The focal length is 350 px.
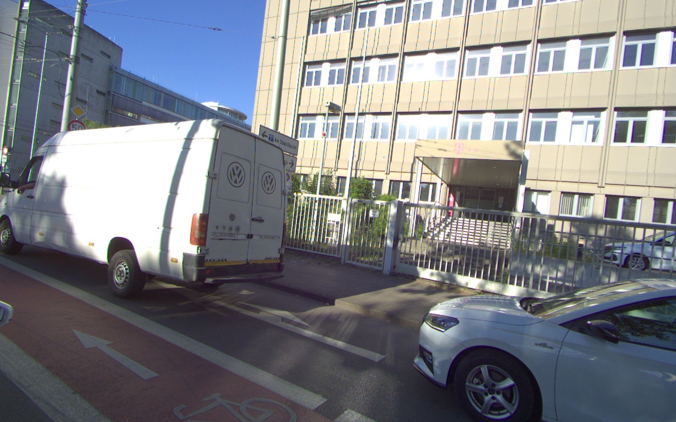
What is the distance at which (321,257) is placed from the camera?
10890mm

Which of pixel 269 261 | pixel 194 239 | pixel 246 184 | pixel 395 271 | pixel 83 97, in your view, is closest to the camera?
pixel 194 239

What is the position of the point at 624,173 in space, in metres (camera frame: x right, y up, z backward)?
(17.47, 2.78, -21.26)

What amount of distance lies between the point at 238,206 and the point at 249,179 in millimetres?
456

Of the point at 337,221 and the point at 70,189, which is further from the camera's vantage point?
the point at 337,221

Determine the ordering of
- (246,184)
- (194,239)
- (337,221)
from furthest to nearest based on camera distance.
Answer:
(337,221)
(246,184)
(194,239)

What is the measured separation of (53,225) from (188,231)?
3.40m

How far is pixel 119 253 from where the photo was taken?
5.49 m

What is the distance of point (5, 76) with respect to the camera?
4964 cm

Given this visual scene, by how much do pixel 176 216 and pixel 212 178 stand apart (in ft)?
2.22

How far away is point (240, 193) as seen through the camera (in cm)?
498

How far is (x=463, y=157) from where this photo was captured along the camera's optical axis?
15992 millimetres

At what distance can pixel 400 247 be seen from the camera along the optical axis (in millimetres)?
9647

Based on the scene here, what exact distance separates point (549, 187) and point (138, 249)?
24.8 m

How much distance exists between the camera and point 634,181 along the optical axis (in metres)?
21.0

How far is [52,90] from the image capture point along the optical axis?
166ft

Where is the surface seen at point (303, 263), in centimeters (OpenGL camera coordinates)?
(-105, -120, -1000)

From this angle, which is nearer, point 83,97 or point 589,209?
point 589,209

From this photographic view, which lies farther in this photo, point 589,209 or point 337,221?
point 589,209

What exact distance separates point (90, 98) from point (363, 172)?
2073 inches

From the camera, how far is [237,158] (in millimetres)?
4947

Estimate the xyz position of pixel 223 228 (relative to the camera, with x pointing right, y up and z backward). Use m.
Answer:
(-1.58, -0.10, -4.71)

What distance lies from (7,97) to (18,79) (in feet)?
9.66
